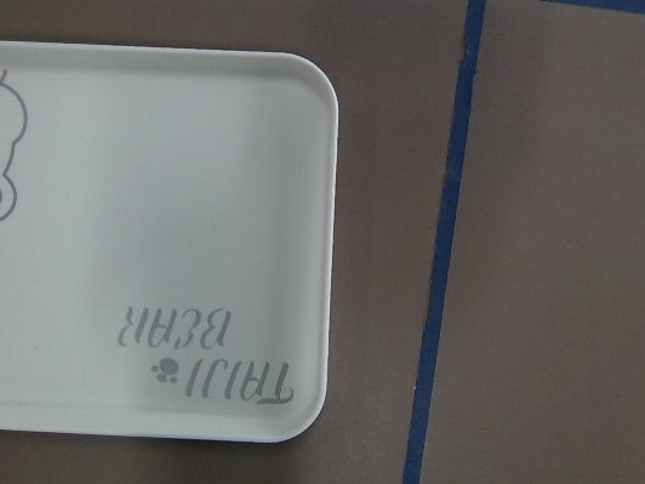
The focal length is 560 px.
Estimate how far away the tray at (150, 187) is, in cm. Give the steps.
True size ≈ 22.7 cm
Opposite edges: (136, 435), (151, 49)
Size in the image = √((151 - 136)² + (435 - 49)²) = 386 px
Depth = focal length · true size / size in the image = 560 · 22.7 / 386 = 32.9 cm
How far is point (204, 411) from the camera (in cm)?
33.5
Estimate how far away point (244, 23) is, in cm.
33.0
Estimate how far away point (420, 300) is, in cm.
33.5
